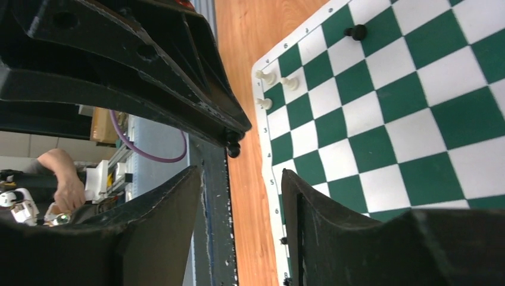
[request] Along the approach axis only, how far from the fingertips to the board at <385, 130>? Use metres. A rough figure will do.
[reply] 0.08 metres from the fingertips.
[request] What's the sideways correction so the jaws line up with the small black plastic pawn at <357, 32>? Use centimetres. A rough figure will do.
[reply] It's 11 centimetres right.
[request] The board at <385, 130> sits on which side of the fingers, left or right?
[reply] Right, as far as I can tell.
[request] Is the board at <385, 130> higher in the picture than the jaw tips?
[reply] Yes.
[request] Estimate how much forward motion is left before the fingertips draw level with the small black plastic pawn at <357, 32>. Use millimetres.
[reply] Approx. 166 millimetres.
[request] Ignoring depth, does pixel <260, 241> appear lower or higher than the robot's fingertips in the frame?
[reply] Pixel <260, 241> is lower in the frame.
